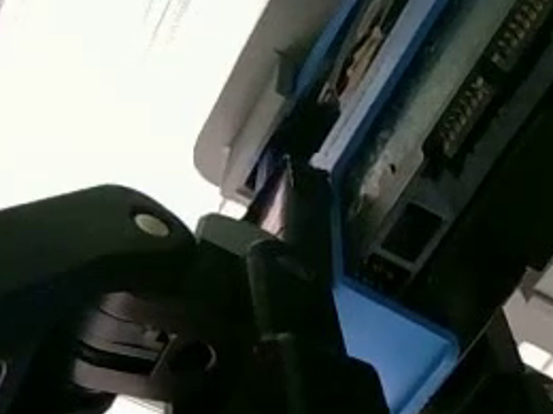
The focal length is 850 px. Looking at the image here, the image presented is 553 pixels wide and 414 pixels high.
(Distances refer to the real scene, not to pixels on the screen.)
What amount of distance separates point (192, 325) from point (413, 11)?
0.069 meters

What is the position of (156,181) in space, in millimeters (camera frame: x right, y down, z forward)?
(-40, -8, 286)

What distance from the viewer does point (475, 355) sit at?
132 mm

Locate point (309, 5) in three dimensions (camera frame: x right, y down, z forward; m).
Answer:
(0.010, -0.059, 0.256)

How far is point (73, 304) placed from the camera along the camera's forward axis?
0.095 metres

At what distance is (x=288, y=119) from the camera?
217mm

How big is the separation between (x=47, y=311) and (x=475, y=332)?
60mm

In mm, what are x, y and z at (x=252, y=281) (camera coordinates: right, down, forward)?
(-3, 10, 111)

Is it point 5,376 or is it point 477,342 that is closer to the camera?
point 5,376

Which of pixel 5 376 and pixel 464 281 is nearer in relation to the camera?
pixel 5 376

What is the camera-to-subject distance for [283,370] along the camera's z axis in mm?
88

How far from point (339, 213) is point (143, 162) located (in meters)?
0.156

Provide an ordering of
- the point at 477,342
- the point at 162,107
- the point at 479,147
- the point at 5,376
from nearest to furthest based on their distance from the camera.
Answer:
the point at 5,376
the point at 479,147
the point at 477,342
the point at 162,107

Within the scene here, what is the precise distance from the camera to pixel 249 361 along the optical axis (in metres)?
0.096

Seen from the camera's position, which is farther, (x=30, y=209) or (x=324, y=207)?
(x=324, y=207)

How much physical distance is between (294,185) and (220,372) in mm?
44

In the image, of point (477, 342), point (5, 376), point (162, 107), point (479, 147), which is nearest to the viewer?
point (5, 376)

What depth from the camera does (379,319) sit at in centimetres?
11.7

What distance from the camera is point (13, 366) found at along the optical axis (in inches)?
3.63

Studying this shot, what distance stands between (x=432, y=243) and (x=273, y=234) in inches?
1.10

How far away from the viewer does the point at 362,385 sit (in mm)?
92

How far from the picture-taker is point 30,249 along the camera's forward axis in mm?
94

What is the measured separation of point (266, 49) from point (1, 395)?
0.186 m
